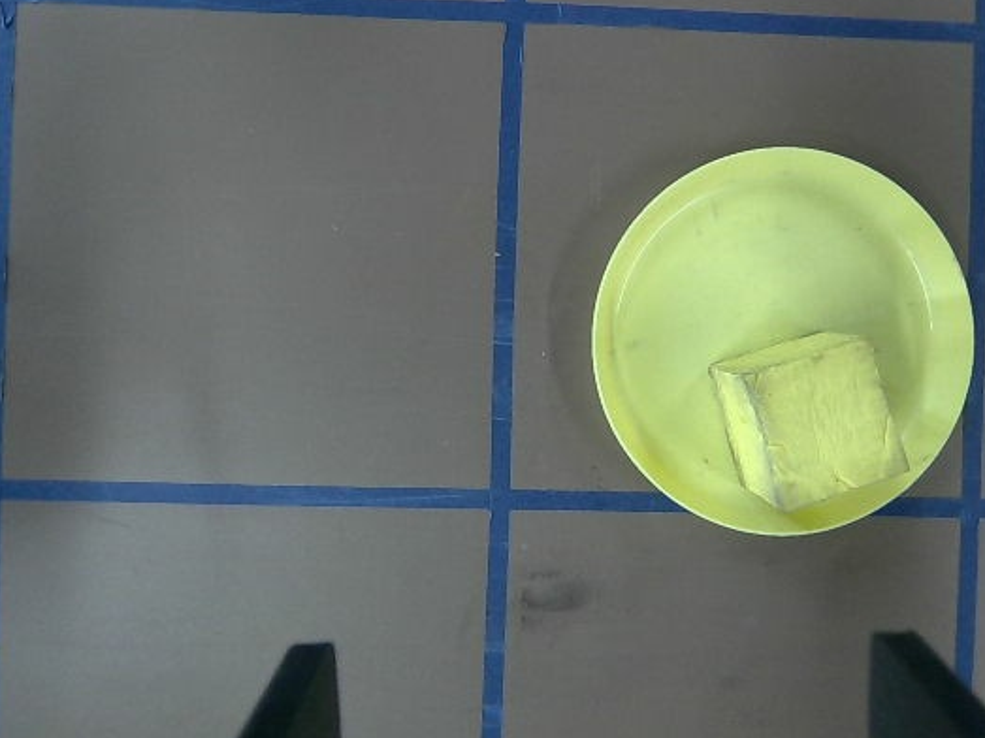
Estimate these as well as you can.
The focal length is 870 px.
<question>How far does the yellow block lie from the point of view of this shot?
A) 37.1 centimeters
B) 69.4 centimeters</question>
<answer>A)</answer>
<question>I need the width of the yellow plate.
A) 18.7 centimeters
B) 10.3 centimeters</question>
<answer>A)</answer>
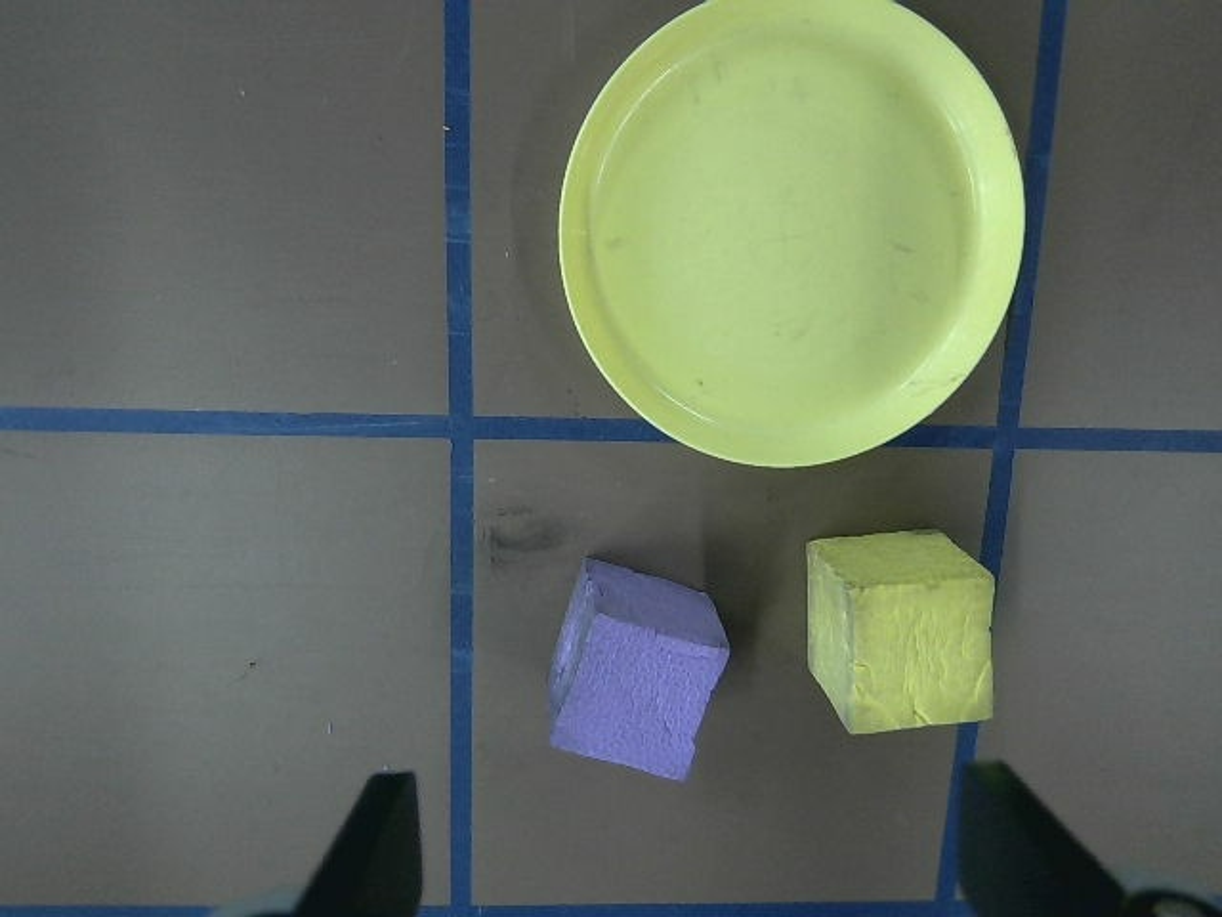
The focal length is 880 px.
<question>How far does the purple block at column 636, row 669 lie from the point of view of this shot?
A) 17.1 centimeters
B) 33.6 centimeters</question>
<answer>B)</answer>
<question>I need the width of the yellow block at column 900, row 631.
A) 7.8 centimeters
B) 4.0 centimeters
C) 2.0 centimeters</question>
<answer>A)</answer>
